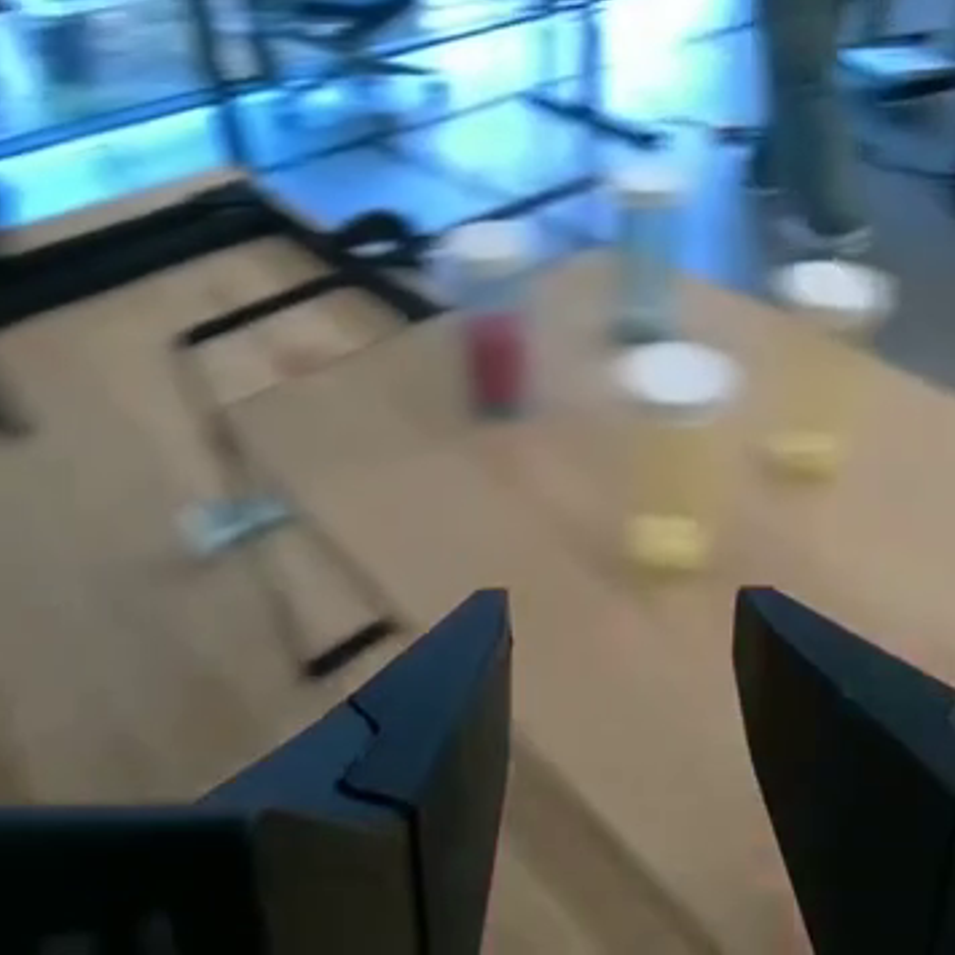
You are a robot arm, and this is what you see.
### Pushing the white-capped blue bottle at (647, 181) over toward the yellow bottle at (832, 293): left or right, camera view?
right

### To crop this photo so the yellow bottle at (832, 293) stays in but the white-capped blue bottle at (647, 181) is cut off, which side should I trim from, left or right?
left

